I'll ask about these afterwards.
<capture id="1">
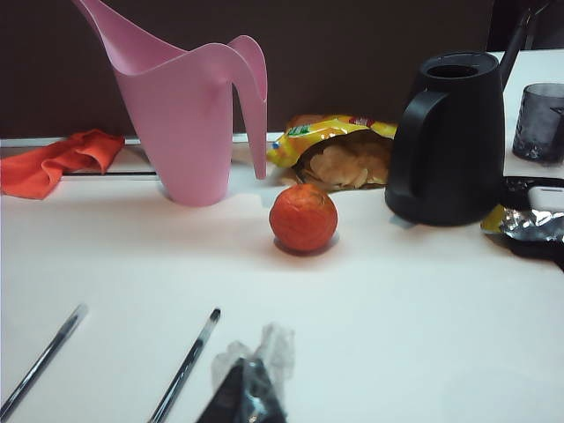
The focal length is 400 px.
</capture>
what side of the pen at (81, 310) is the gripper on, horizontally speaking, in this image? Right
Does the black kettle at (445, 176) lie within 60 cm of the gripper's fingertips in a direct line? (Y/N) Y
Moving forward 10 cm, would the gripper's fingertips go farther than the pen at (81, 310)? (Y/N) N
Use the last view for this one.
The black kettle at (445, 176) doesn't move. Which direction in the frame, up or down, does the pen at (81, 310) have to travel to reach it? Up
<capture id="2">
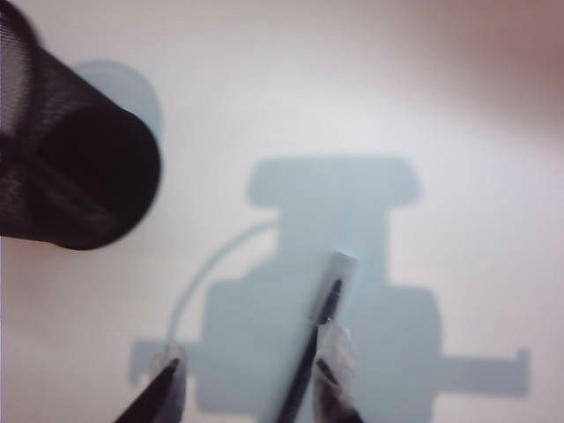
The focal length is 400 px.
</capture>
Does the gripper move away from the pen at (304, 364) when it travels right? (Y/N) N
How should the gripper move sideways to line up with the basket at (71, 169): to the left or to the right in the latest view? Left
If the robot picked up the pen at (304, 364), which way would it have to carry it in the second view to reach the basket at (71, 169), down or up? Up
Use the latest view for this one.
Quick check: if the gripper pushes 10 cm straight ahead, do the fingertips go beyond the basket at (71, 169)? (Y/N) Y
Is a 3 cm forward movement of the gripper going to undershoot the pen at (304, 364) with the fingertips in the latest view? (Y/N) Y
